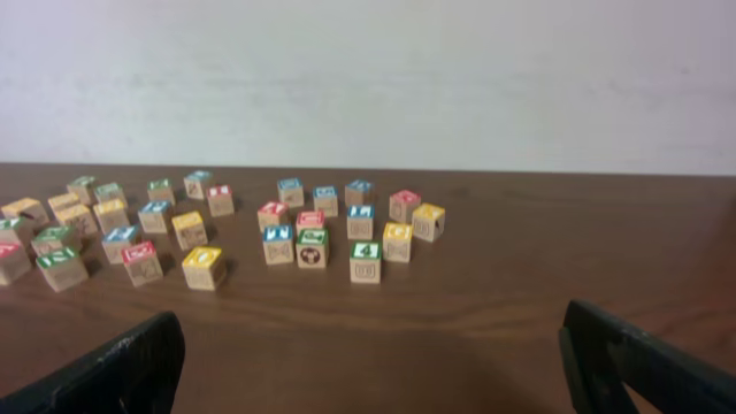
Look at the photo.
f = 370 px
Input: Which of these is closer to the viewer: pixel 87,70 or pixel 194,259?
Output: Pixel 194,259.
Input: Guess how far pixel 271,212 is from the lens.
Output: 446 mm.
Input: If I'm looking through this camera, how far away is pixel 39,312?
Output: 346 mm.
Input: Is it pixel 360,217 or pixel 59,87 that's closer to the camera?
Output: Pixel 360,217.
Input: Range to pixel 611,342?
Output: 76 mm.
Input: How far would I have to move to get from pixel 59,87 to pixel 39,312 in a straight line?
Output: 438 mm.
